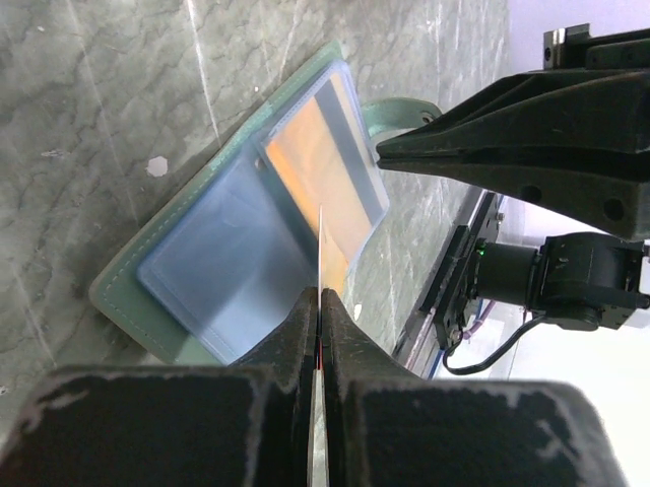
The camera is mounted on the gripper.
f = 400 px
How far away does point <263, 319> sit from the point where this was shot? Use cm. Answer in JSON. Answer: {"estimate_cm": 17.3}
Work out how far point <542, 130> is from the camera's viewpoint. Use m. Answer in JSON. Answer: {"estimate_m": 0.146}
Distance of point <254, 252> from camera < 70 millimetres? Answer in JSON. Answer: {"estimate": false}
